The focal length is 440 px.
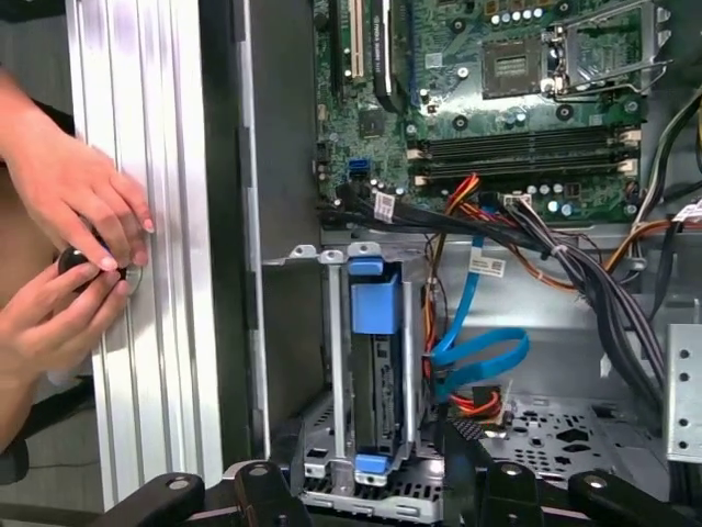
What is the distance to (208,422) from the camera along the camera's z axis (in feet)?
1.481

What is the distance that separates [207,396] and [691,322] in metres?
0.410

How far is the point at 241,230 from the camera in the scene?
0.757ft

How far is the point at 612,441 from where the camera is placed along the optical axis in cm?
28.7

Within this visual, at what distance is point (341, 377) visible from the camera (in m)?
0.238

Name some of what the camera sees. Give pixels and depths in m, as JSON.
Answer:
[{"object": "blue carrier", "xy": [375, 318], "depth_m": 0.227}, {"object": "motherboard", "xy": [516, 99], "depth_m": 0.326}]

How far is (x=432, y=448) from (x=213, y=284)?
0.167 meters

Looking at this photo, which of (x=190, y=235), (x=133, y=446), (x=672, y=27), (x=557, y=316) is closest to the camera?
(x=672, y=27)

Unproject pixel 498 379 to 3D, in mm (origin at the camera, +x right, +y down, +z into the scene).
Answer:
(126, 93, 363)

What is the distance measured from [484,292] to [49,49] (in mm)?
1380

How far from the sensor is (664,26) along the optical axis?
0.905 feet

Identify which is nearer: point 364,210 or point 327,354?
point 364,210

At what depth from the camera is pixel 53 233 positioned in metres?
0.432

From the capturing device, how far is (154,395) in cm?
47.0

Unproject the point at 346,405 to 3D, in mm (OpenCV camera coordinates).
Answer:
(-1, 76, 241)

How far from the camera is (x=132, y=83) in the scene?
0.450 meters

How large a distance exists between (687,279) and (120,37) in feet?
1.757
